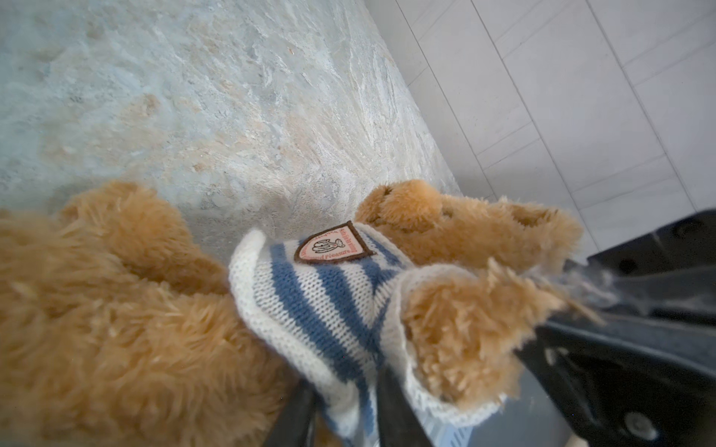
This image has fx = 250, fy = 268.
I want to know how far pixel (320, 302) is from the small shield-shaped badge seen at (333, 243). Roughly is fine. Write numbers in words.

Four centimetres

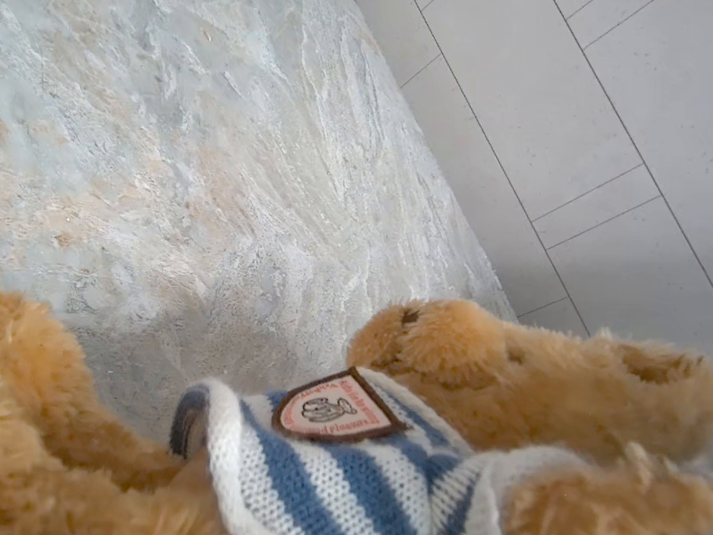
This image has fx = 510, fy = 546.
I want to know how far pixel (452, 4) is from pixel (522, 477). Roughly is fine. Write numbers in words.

Seventy-one centimetres

